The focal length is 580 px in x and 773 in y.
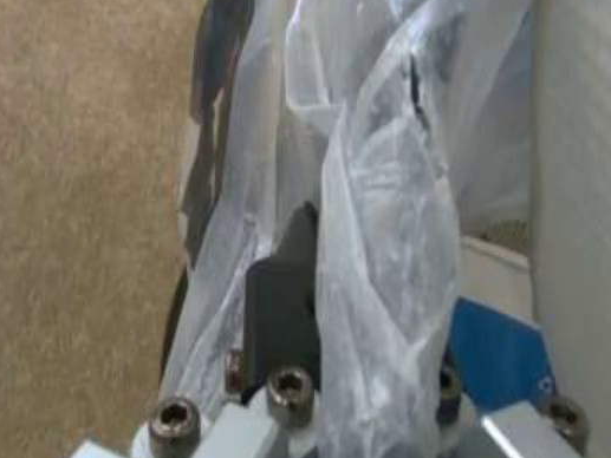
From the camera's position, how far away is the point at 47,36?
1.615 ft

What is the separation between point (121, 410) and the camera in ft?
1.23

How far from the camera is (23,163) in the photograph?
0.43 meters

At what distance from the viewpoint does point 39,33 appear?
491 millimetres

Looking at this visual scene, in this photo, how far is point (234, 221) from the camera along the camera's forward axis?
17.3 cm

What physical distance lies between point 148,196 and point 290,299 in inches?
14.03

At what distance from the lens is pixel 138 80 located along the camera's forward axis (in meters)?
0.50

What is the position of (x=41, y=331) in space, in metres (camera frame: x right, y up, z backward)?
(-0.179, -0.052, -0.380)

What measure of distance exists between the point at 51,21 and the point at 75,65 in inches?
1.71

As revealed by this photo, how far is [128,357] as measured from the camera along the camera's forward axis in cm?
39.2

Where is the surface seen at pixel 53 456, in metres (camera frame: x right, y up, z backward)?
(-0.157, -0.107, -0.348)

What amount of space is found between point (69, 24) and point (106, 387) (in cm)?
26.4

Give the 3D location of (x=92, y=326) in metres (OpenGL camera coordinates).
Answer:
(-0.149, -0.051, -0.393)

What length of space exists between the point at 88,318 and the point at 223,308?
267 millimetres

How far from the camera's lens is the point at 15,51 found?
475mm

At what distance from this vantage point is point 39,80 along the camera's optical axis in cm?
46.9
